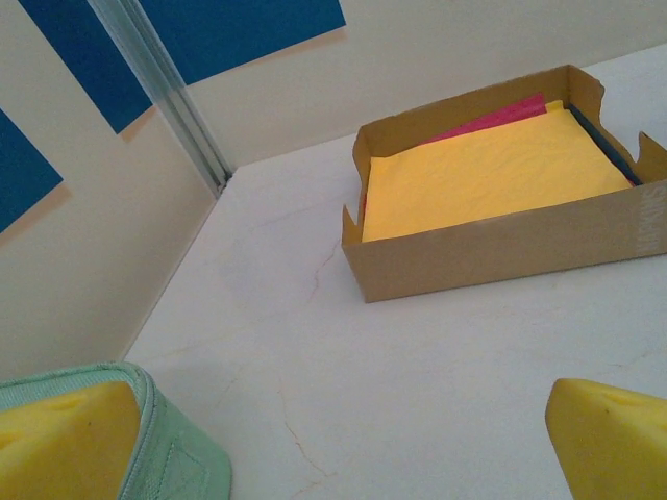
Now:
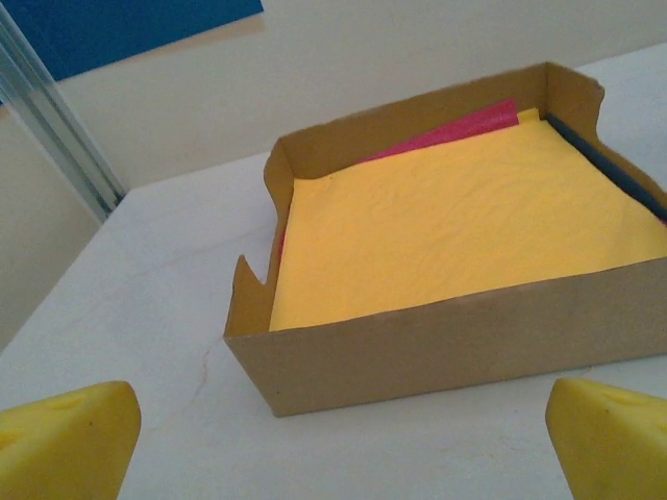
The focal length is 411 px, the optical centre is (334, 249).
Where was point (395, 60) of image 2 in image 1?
[452, 59]
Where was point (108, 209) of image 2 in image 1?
[219, 184]
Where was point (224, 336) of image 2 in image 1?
[341, 245]
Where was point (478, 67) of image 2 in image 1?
[524, 61]
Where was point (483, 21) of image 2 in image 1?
[527, 23]
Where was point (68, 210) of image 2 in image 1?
[192, 184]
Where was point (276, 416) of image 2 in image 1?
[366, 302]
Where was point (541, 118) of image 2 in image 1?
[564, 107]
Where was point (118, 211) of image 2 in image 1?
[230, 184]
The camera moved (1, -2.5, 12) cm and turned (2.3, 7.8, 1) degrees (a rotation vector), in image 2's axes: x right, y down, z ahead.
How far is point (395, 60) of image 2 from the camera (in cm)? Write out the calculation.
Same point in image 1: (452, 59)
Lens distortion: small
Without the rotation = (452, 59) rotated by (-2.3, -7.8, -1) degrees = (389, 82)
Shift in y = 82 - 60 = 22 px
Pixels from centre = 82 - 249 = -167 px
Depth = (focal length * move down - pixels from centre * move ahead) / shift = (411 * (-2.5) - (-167) * 12) / 22 = (-1027.5 - (-2004)) / 22 = 976.5 / 22 = 44.4 cm
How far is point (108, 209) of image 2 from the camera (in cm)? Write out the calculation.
Same point in image 1: (219, 184)
Lens distortion: small
Without the rotation = (219, 184) rotated by (-2.3, -7.8, -1) degrees = (156, 201)
Shift in x = 156 - 108 = 48 px
Pixels from centre = 156 - 334 = -178 px
Depth = (focal length * move right - pixels from centre * move ahead) / shift = (411 * 1 - (-178) * 12) / 48 = (411 - (-2136)) / 48 = 2547 / 48 = 53.1 cm
